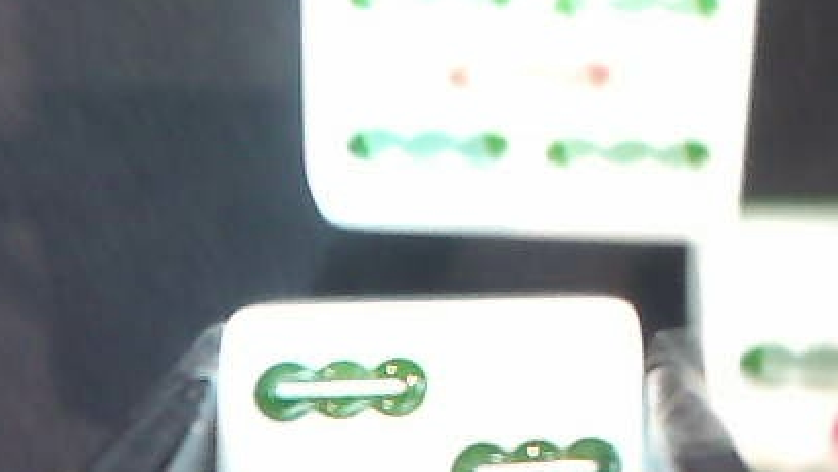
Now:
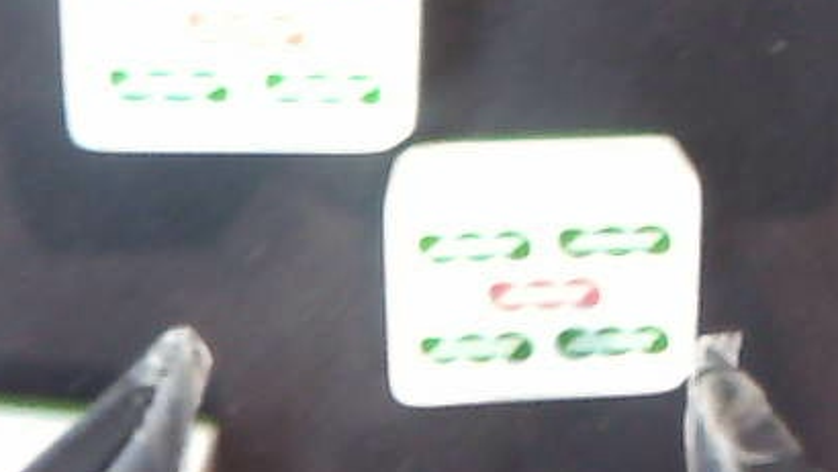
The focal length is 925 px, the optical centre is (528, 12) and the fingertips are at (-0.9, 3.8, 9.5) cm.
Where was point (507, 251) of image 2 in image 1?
out of view
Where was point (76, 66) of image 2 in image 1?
[316, 115]
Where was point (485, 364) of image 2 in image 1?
out of view
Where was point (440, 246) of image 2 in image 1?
[775, 361]
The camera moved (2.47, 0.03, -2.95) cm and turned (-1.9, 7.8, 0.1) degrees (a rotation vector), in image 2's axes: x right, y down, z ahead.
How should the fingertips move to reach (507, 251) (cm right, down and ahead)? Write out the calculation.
In image 1: out of view, so can't triangulate
Estimated depth ≈ 13.2 cm
Right of the camera = (x − centre x) × depth ÷ focal length = (507 − 528) × 13.2 ÷ 925 = -0.3 cm
Down from the camera = (y − centre y) × depth ÷ focal length = (251 − 12) × 13.2 ÷ 925 = 3.4 cm
Offset = (right, down, depth) − fingertips = (-0.3, 3.4, 13.2) − (-0.9, 3.8, 9.5) = (0.6, -0.4, 3.7) cm
Between the fingers? no
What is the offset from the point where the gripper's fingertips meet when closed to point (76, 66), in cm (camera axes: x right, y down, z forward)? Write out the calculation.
In image 1: (316, 115)
Lens distortion: small
With the camera's turn undone = (316, 115) rotated by (1.9, -7.8, -0.1) degrees = (179, 88)
Disparity in x = 179 − 76 = 103 px
Pixels from centre = 179 − 528 = -349 px
Depth = (focal length × move right − pixels from centre × move ahead) ÷ disparity = (925 × 2.47 − (-349) × (-2.95)) ÷ 103 = (2284.75 − 1029.55) ÷ 103 = 1255.2 ÷ 103 = 12.2 cm
Right of the camera = (x − centre x) × depth ÷ focal length = (76 − 528) × 12.2 ÷ 925 = -6.0 cm
Down from the camera = (y − centre y) × depth ÷ focal length = (66 − 12) × 12.2 ÷ 925 = 0.7 cm
Offset = (right, down, depth) − fingertips = (-6.0, 0.7, 12.2) − (-0.9, 3.8, 9.5) = (-5.1, -3.1, 2.7) cm
Between the fingers? no
